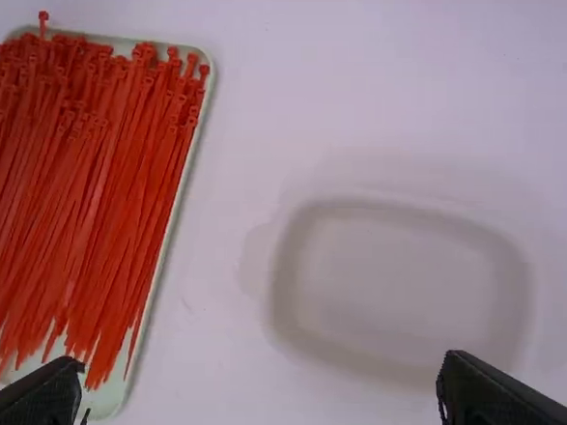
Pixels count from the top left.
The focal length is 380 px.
The distance separating the dish at pixel (398, 284) from the fingertips is 0.25 m.
